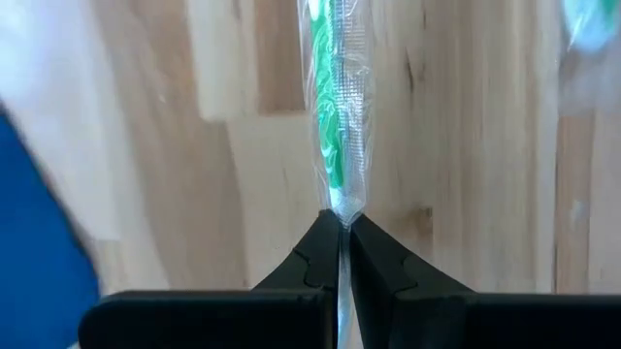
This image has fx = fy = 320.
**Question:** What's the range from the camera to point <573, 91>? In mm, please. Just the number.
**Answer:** 114

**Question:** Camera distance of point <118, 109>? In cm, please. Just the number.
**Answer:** 13.3

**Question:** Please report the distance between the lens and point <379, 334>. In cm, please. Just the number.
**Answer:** 6.5

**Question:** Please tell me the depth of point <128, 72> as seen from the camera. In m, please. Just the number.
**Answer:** 0.131

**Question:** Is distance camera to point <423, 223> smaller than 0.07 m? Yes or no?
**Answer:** no

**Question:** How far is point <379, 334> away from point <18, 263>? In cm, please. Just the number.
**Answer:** 17.1

